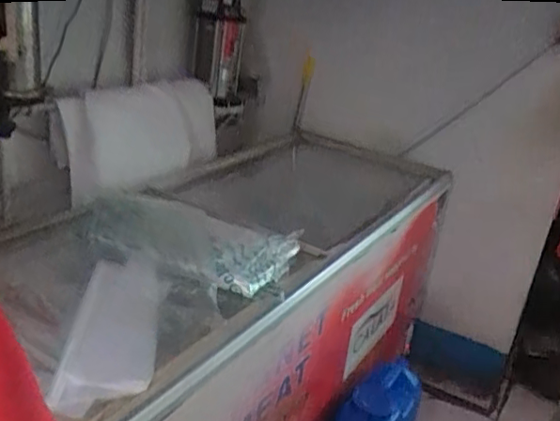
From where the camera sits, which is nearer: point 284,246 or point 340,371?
point 284,246

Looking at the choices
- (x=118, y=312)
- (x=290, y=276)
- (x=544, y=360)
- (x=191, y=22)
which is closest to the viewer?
(x=118, y=312)

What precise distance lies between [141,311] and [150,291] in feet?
0.15

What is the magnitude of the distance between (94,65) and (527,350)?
191.8 centimetres

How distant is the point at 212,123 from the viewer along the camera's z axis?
200.7cm

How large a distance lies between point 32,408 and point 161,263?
40.44 inches

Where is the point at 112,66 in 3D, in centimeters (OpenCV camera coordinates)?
(-52.1, -44.8, 180.3)

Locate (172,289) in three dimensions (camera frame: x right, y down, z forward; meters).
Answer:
(-0.218, 0.161, 1.177)

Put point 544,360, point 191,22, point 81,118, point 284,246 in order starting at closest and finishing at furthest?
1. point 284,246
2. point 81,118
3. point 191,22
4. point 544,360

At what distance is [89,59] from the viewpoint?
1772mm

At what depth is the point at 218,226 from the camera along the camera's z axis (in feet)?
5.01

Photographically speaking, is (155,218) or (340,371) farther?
(340,371)

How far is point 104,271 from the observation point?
1263mm

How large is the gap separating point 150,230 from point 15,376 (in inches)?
44.67

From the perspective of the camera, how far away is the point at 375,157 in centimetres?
236.7

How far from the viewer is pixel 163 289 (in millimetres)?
1184

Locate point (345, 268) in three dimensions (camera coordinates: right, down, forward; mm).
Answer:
(162, 143, 1441)

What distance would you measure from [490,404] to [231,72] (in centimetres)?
167.0

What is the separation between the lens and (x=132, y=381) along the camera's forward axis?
3.101 feet

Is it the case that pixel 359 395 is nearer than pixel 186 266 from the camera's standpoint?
No

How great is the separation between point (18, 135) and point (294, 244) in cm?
77.1

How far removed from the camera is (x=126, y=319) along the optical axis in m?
1.15

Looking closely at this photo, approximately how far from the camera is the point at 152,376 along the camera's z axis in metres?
0.95
